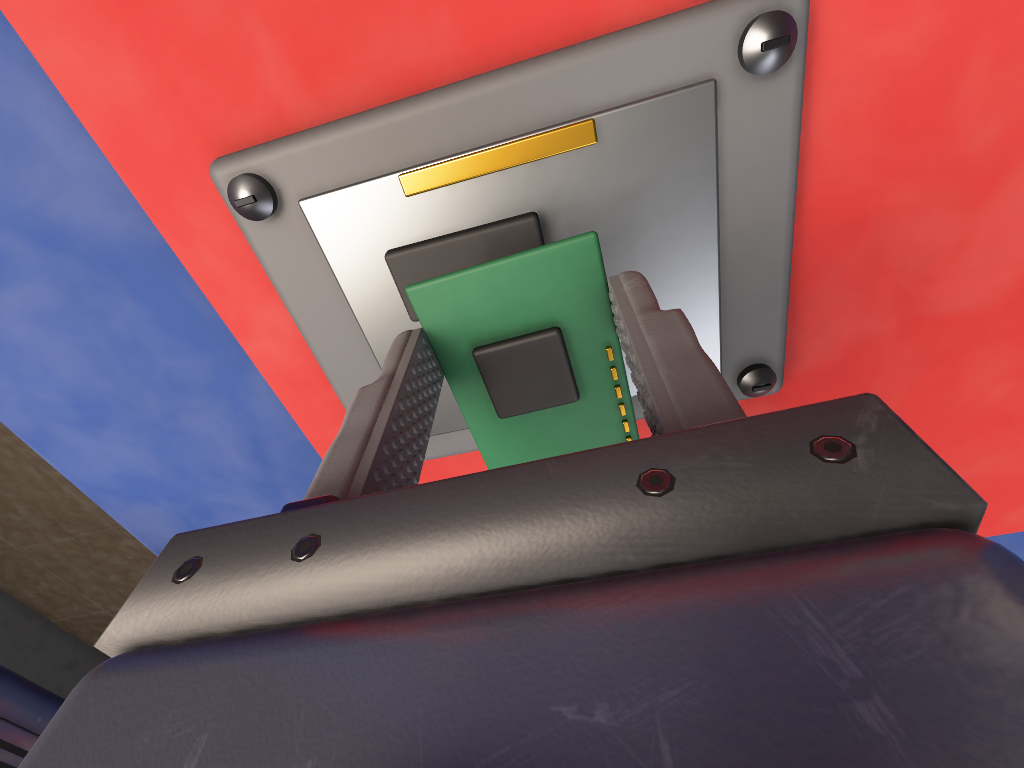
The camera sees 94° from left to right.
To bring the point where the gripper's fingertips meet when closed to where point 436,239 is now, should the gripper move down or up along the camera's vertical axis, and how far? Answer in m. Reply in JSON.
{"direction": "up", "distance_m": 0.036}

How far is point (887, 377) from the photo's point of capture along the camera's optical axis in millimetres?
234

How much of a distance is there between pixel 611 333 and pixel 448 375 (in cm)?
5.6

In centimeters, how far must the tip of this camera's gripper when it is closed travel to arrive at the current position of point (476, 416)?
3.8

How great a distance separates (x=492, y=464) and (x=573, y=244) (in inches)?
3.57

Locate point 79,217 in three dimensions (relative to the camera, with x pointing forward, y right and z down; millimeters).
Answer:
(207, -187, -72)

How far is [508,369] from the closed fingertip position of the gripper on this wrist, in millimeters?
14

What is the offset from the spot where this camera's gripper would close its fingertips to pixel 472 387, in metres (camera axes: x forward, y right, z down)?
(0.011, -0.016, 0.019)

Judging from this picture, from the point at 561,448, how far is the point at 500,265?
7.5cm

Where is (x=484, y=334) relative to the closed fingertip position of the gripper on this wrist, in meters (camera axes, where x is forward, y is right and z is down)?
(-0.001, -0.012, 0.002)

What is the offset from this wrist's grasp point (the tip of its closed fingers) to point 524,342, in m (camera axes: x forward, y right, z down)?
(-0.004, 0.001, 0.005)

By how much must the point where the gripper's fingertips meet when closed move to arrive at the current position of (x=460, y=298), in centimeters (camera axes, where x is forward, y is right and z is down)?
(-0.8, -1.9, -0.8)

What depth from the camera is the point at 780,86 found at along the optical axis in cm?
15.6

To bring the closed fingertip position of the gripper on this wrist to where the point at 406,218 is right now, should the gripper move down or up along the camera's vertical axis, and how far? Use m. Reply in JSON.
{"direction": "up", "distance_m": 0.044}

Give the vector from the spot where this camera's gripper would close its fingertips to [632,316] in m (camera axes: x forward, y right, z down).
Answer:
(-0.034, 0.028, 0.001)

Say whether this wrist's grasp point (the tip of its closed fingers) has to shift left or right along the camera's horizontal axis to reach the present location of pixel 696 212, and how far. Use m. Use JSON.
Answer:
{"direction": "right", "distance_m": 0.065}

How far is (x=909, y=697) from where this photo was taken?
0.119ft

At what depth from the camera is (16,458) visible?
54.99 inches

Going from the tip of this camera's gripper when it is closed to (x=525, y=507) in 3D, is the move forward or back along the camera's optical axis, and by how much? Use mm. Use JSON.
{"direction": "back", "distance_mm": 92}

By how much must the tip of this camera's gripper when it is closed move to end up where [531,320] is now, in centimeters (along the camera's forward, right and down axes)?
(-0.4, 0.3, -0.2)
